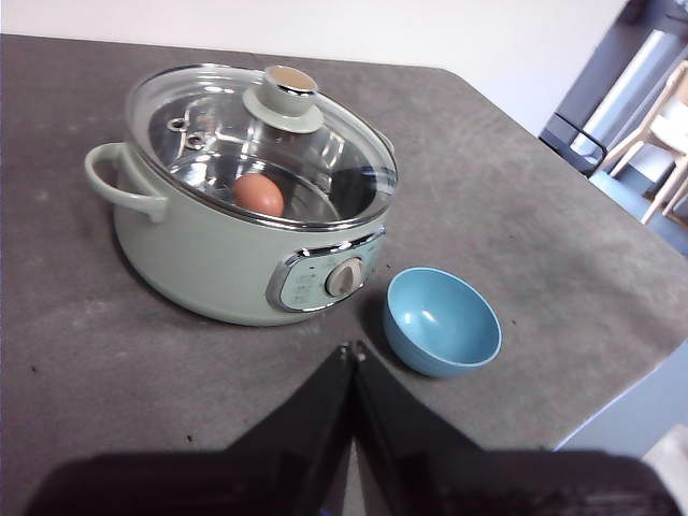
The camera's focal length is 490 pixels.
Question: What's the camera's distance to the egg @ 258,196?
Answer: ~45.6 cm

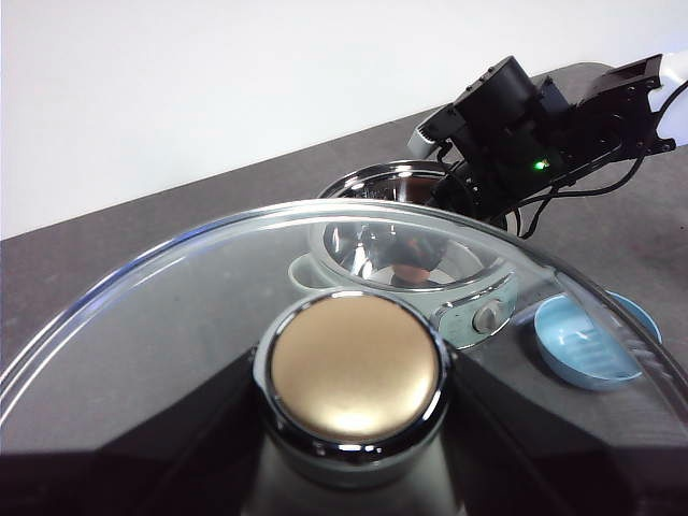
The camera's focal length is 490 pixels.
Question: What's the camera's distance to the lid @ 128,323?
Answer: ~16.2 cm

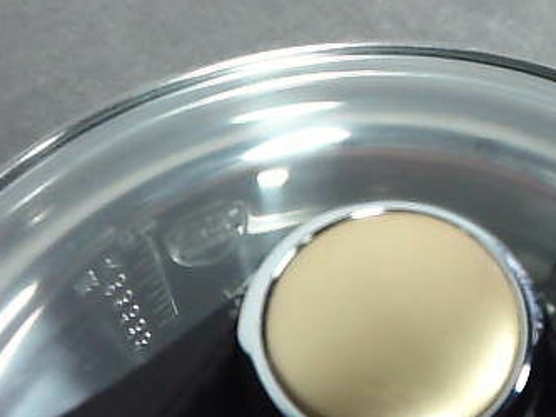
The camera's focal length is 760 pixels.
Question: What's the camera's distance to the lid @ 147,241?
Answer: ~17.2 cm

